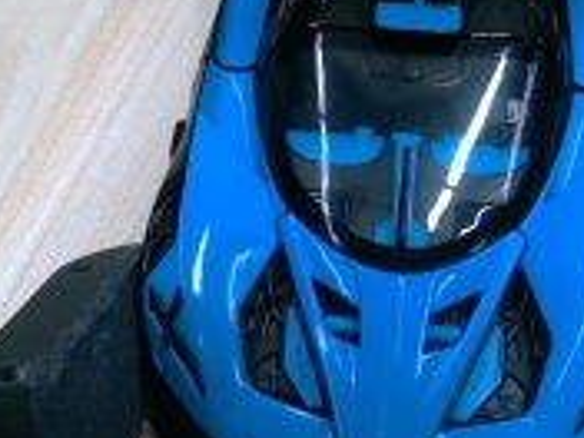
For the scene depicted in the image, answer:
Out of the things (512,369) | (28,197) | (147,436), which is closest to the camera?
(512,369)

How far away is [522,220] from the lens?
8.3cm

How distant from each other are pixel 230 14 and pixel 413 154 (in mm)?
33

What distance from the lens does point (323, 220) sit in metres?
0.09

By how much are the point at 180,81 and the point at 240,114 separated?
51 mm

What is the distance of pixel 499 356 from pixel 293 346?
0.02 m

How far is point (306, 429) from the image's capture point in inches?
3.06

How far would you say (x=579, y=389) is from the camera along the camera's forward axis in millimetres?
75

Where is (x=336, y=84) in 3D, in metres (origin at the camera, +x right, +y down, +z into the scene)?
(0.006, -0.017, 0.093)

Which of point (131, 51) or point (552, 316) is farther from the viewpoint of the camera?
point (131, 51)

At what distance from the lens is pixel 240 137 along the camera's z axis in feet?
0.30

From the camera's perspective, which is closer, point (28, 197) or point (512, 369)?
point (512, 369)

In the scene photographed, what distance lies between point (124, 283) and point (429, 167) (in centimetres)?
3.8

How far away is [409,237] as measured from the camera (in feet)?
0.27

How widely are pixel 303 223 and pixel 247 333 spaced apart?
0.56 inches

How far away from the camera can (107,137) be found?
5.28 inches

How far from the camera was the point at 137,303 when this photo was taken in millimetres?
88

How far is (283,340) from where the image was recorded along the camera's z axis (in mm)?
82

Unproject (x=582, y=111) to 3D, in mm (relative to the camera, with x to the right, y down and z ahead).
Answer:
(36, -13, 89)

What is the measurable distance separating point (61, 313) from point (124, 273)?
0.46 inches

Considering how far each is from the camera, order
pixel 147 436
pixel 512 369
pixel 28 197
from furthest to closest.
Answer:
1. pixel 28 197
2. pixel 147 436
3. pixel 512 369

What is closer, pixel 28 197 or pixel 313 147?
pixel 313 147

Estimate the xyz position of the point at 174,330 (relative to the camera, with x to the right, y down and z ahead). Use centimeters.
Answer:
(-1.3, 1.3, 8.3)
